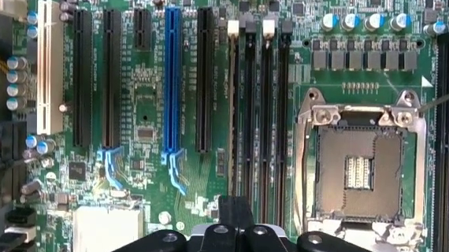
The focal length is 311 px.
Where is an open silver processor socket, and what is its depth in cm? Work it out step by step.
Position in the image: (360, 172)
Endpoints: (295, 176), (425, 178)
Span in pixels = sqrt((425 - 295)**2 + (178 - 176)**2) = 130 px
Real span ~ 7.8 cm
Distance = focal length * real span / span in pixels = 311 * 7.8 / 130 = 18.7 cm
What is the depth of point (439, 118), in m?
0.183
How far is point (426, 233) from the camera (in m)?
0.185
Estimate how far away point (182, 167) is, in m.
0.203
